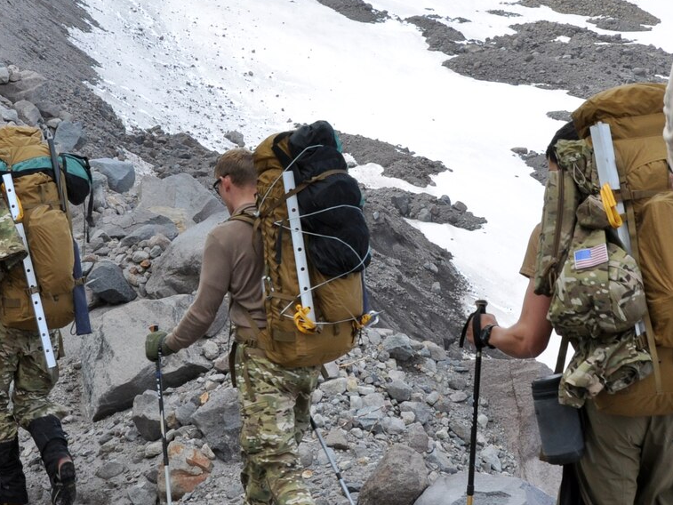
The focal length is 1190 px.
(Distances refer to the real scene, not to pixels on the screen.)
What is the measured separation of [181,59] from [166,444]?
66.5ft

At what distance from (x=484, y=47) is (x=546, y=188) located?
31.4 metres

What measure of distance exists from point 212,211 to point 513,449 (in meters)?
3.39

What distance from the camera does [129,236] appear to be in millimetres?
9798

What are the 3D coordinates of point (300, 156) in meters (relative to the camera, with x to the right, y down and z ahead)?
(-0.17, -0.46, 5.68)

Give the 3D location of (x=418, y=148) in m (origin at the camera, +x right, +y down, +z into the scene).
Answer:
(1.64, -2.14, 24.28)

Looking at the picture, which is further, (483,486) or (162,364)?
(162,364)

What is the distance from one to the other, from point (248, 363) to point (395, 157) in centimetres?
1713

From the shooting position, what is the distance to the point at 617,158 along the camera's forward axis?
13.5 ft

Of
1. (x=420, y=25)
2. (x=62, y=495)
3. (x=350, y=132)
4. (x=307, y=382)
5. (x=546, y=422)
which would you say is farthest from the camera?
(x=420, y=25)

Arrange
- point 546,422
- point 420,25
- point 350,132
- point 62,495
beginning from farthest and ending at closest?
1. point 420,25
2. point 350,132
3. point 62,495
4. point 546,422

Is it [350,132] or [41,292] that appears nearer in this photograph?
[41,292]

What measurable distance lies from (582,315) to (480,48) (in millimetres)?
31288

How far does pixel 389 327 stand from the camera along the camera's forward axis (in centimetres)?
1032

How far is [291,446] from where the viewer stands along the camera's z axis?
5.93m

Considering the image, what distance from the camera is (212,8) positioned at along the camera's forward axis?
105 ft

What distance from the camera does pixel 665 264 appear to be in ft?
13.4

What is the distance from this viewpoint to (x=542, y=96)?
96.2ft

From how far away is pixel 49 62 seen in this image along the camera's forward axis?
20.4 meters

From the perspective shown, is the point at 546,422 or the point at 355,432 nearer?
the point at 546,422

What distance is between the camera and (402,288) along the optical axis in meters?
13.7

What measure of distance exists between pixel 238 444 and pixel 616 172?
13.1ft

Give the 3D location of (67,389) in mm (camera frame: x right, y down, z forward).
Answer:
(-2001, 1014, 8778)
